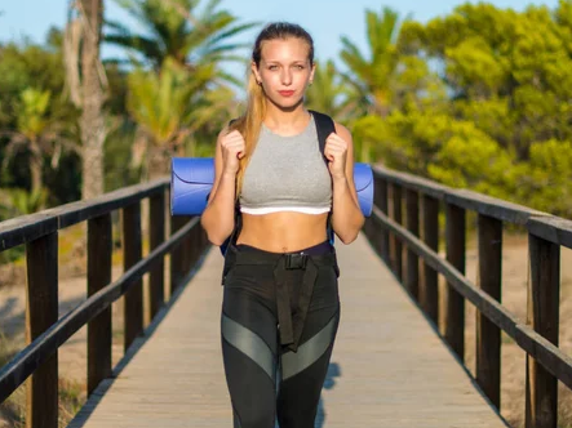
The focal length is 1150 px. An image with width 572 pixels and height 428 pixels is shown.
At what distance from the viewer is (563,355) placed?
4341 millimetres

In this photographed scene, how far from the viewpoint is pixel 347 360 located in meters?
7.07

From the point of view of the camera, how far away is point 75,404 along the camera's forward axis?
24.6 feet

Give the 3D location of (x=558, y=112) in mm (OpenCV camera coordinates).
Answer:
(5405, -2011, 22799)

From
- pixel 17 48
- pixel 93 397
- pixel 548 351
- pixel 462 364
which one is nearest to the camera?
pixel 548 351

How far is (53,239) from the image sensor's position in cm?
499

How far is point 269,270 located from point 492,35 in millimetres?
21640

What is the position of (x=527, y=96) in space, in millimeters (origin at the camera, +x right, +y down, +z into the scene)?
(4793, -2345, 22812)

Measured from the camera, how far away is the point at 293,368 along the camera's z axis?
11.7 ft

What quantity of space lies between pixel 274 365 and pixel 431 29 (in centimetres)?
2263

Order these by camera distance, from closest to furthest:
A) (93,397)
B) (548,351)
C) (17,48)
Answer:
(548,351)
(93,397)
(17,48)

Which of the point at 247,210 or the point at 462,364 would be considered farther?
the point at 462,364

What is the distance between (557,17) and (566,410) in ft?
55.0

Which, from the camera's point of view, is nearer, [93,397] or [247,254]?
[247,254]

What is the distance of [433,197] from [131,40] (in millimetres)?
25499

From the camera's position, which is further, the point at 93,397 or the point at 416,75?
the point at 416,75

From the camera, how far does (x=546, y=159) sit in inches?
886

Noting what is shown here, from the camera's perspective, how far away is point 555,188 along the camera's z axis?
22.4 m

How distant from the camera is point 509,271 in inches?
679

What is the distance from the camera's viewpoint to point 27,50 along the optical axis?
48.3 m

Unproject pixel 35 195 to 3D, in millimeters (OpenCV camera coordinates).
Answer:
(-8062, -603, 36851)

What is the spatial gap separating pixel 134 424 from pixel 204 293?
456cm

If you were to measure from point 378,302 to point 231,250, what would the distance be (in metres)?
6.06
